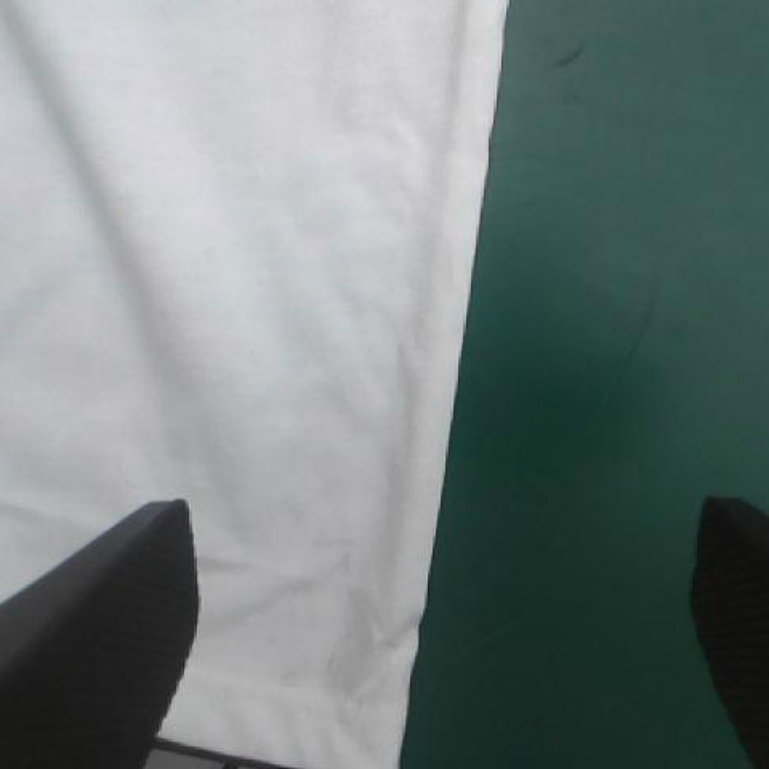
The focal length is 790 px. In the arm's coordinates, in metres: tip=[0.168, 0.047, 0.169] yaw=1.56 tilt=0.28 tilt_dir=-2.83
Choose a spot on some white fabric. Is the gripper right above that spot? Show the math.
White fabric: at (199, 209)
Where the gripper would land: (467, 429)
Offset right in the picture ≈ -0.072 m
Offset up in the picture ≈ 0.059 m
Picture right, in the arm's axes = (cos(yaw), sin(yaw)) = (cos(1.56), sin(1.56)) = (0.011, 1.000)
Picture up, in the arm's axes = (-sin(yaw), cos(yaw)) = (-1.000, 0.011)
Move = offset right × picture right + offset up × picture up = -0.072 × (0.011, 1.000) + 0.059 × (-1.000, 0.011) = (-0.060, -0.071) m
Target = tip + move = (0.168, 0.047) + (-0.060, -0.071) = (0.108, -0.024) m
Length of the move = √((-0.060)² + (-0.071)²) = 0.093 m
Lined up (within 0.02 m)? 0.093 ≥ 0.02, so no
